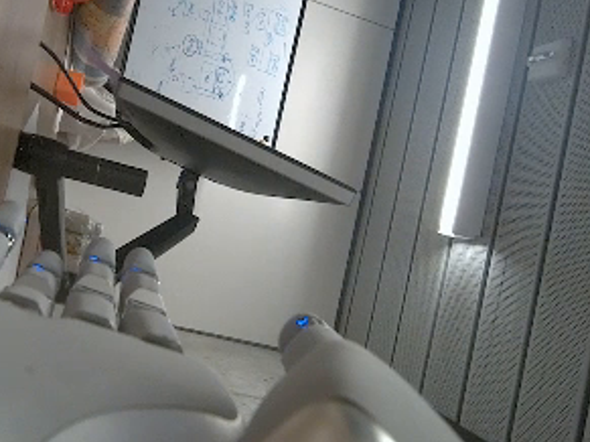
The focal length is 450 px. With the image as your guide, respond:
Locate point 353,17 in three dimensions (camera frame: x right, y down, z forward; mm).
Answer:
(287, -1021, 2571)

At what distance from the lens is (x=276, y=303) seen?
2498mm

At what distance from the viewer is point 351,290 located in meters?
2.54

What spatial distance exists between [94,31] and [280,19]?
1393mm

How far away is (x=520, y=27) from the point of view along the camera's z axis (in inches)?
77.53

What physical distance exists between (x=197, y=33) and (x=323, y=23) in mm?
797

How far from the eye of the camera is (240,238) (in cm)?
241.0

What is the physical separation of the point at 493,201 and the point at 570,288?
1.310 feet

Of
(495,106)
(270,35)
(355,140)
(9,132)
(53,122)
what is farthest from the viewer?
(355,140)

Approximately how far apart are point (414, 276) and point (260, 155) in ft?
5.52

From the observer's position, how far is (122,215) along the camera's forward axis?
2.17m

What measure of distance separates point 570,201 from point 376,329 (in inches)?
37.98

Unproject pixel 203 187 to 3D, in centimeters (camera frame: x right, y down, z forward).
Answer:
(-48.7, -16.3, 232.5)

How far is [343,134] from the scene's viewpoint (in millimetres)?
2569

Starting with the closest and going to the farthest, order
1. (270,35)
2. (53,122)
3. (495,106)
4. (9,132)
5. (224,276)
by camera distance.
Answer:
(9,132)
(53,122)
(495,106)
(270,35)
(224,276)

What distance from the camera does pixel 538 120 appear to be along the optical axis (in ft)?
6.03

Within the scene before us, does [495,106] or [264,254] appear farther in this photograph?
[264,254]

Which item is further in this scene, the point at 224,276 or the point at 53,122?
the point at 224,276

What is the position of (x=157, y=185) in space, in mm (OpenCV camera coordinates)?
(-716, -170, 2230)

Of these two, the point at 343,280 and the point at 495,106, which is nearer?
the point at 495,106

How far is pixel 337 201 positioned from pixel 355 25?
83.60 inches

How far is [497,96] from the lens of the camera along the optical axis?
1.94m

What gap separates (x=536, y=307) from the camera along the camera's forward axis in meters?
1.71
